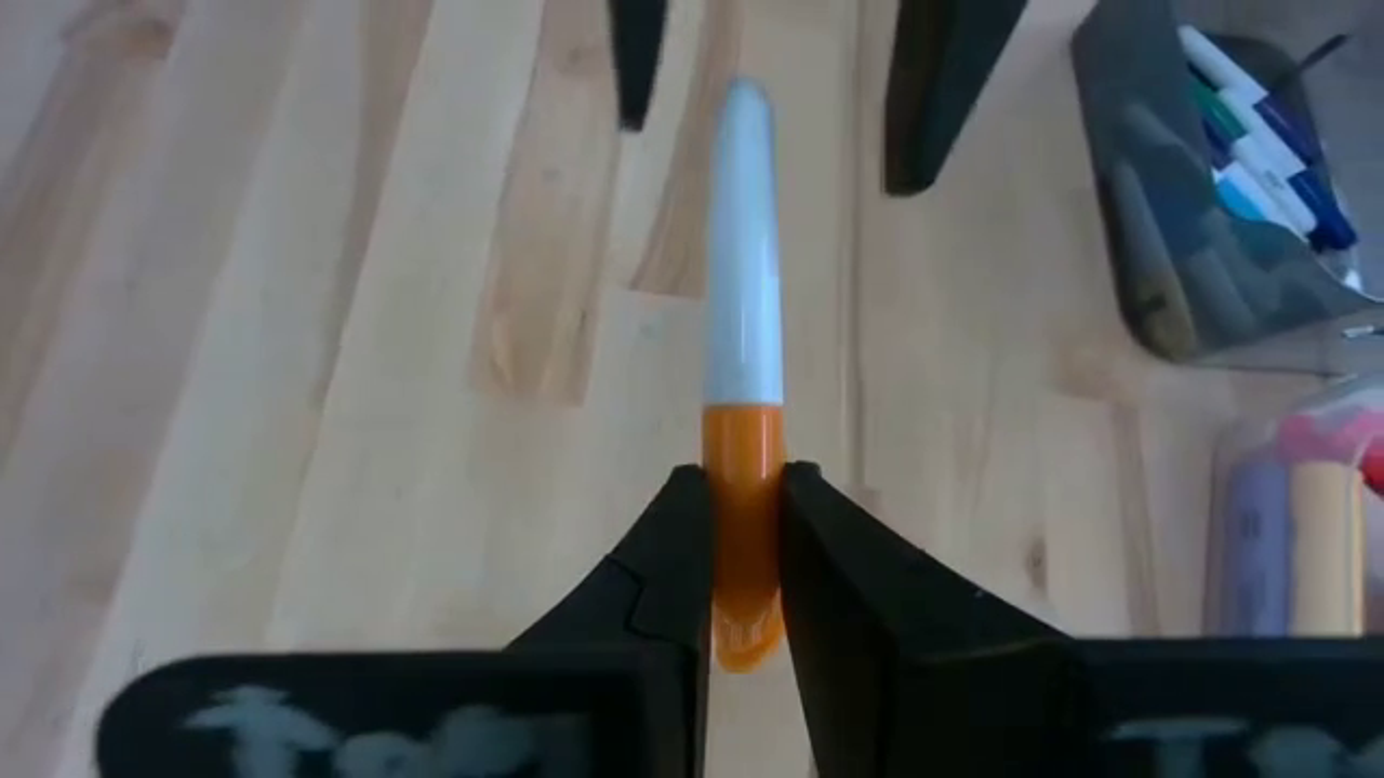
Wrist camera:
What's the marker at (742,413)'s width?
1cm
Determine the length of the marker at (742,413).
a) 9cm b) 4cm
a)
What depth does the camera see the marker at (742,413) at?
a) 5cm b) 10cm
b)
